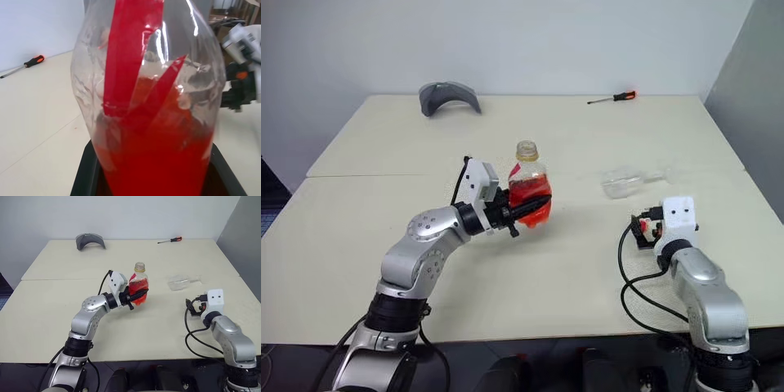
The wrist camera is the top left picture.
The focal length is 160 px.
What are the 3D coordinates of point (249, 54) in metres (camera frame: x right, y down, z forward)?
(0.166, -0.063, 0.222)

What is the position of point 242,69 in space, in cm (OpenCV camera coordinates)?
(16.6, -4.4, 23.4)

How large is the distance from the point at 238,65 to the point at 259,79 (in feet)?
0.109

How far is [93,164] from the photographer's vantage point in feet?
0.214

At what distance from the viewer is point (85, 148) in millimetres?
71

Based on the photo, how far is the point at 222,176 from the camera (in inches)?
2.43

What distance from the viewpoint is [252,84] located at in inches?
9.01

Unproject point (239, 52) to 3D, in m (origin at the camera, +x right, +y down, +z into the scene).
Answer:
(0.157, -0.066, 0.226)

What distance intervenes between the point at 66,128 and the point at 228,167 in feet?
0.946

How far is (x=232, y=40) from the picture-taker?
0.221 meters

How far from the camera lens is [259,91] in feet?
0.740

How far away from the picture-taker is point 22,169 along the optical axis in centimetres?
22.7

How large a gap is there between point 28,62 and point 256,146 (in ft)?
2.239

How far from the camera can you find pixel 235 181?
6.1 cm

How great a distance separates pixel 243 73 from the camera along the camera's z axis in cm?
23.4
